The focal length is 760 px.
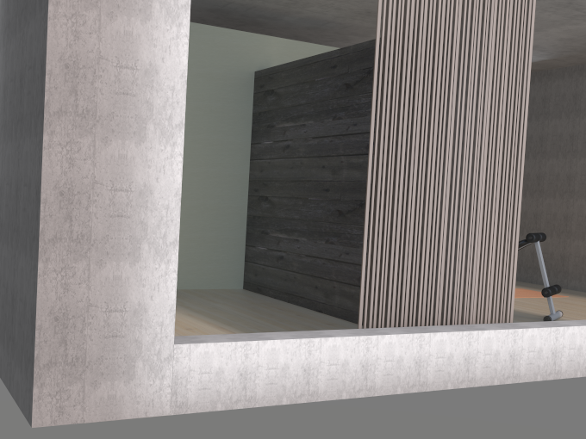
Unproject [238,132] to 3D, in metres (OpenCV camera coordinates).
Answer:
(-0.53, -0.85, 7.48)

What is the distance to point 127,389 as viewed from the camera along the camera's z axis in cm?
321

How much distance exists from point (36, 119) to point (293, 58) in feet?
16.0

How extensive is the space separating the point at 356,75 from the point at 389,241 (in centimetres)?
223

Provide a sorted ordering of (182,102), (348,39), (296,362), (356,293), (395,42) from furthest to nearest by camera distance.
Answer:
1. (348,39)
2. (356,293)
3. (395,42)
4. (296,362)
5. (182,102)

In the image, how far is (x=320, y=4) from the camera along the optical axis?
7.26m

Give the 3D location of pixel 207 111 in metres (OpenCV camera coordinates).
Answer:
(-0.82, -1.03, 7.32)

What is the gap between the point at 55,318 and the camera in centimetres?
305

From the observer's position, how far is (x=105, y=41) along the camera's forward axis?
10.1 ft

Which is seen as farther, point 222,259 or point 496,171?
point 222,259

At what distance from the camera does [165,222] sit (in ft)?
10.7

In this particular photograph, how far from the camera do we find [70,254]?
10.1 ft

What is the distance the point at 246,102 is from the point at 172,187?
4.37 metres

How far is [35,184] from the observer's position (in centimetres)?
310

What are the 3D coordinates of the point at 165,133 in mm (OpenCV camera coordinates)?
(-534, -360, 3231)

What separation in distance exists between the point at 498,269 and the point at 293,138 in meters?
2.78

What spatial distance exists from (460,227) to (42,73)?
2.39 m

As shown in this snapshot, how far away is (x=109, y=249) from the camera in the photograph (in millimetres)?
3141

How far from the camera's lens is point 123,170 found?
3.15 m

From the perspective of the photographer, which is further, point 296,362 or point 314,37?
point 314,37

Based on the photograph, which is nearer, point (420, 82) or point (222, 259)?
point (420, 82)

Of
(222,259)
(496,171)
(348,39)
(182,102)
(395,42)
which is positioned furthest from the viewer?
(348,39)

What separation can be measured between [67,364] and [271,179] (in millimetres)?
4212
